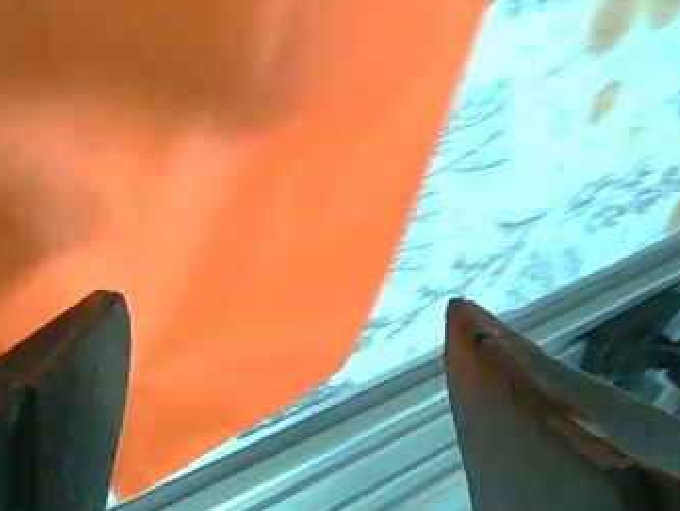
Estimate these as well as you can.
The paper at <103, 5> on the left side of the tool? Answer yes or no.
Yes.
